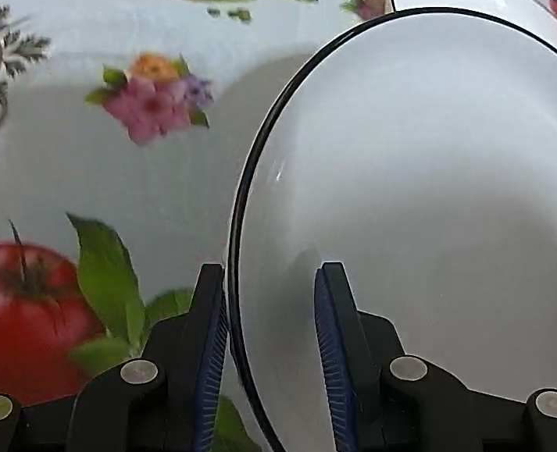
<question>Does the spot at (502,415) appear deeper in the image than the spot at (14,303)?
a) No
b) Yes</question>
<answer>a)</answer>
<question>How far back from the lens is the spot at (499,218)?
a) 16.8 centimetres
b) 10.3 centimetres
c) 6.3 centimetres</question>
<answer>a)</answer>
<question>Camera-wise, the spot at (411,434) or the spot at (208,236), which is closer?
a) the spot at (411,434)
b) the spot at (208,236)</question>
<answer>a)</answer>
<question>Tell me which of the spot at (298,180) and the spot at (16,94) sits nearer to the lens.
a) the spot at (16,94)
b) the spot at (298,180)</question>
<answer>b)</answer>
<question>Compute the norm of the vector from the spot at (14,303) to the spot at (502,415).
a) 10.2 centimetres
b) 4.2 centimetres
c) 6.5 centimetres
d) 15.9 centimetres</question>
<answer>d)</answer>
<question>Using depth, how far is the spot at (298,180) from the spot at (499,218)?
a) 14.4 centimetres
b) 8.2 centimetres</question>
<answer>b)</answer>
